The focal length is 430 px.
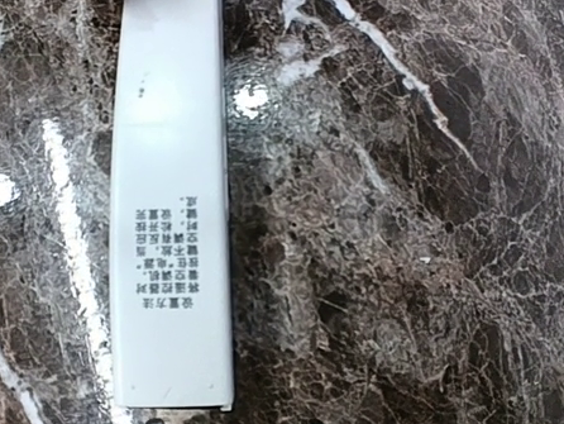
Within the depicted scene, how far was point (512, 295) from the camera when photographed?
130 millimetres

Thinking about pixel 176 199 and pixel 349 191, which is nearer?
pixel 176 199

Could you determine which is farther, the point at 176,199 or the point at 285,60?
the point at 285,60

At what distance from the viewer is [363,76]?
0.142 meters

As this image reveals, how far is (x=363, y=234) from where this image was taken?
5.17 inches

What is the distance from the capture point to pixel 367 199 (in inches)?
5.25

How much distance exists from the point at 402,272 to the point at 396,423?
47mm

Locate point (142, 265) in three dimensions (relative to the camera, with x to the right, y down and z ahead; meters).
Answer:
(-0.033, 0.013, 0.098)

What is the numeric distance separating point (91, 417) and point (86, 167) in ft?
0.265

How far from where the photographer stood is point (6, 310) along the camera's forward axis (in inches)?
4.73

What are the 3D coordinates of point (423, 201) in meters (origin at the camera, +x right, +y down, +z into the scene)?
(0.045, -0.003, 0.134)

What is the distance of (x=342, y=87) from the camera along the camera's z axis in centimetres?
14.1

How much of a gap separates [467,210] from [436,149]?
2.2 centimetres

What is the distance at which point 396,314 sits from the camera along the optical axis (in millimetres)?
127

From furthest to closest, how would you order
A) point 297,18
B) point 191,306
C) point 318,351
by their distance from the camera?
1. point 297,18
2. point 318,351
3. point 191,306

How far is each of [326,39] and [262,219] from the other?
0.068 metres

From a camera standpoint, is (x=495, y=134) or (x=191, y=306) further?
(x=495, y=134)

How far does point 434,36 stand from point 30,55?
0.501 feet

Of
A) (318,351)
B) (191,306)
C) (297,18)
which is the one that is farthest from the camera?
(297,18)

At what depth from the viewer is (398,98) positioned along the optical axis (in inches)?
5.55

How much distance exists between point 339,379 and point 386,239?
44 mm

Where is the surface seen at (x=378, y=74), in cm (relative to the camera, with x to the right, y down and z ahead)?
(3.4, -4.7, 14.2)

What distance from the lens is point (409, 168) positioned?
0.136 meters
